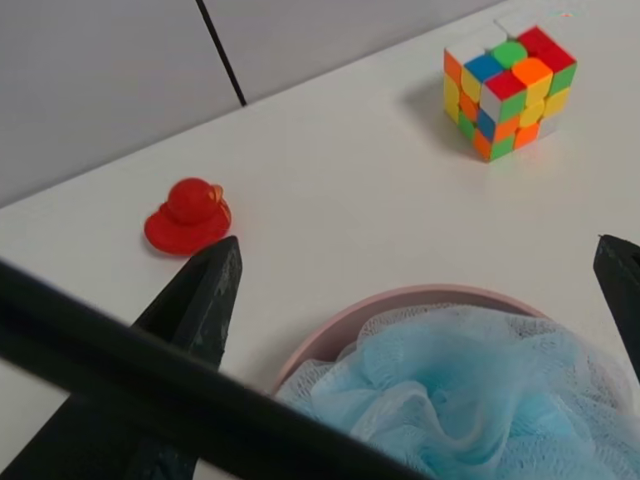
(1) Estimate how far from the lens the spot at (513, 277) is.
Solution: approximately 30.2 cm
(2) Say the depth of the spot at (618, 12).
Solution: approximately 38.7 cm
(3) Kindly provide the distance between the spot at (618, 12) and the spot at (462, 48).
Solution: approximately 16.5 cm
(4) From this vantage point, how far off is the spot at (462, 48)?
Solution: approximately 31.9 cm
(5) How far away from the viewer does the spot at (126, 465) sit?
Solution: approximately 6.9 cm
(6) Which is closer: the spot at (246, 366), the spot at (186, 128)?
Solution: the spot at (246, 366)
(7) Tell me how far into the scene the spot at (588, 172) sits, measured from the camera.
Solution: approximately 32.6 cm
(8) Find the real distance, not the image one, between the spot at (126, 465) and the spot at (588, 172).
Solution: approximately 33.1 cm
